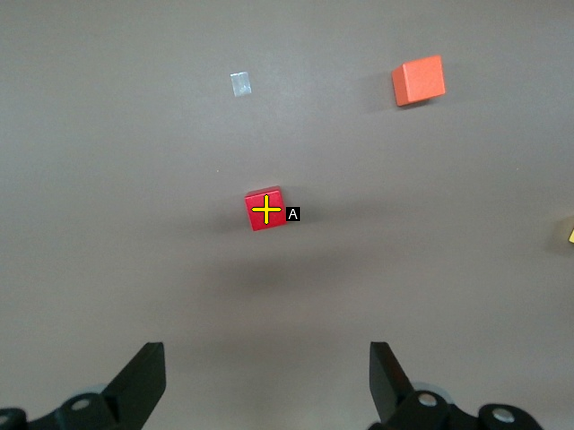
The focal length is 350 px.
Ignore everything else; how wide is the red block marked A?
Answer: 2 inches
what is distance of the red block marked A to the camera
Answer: 19 inches
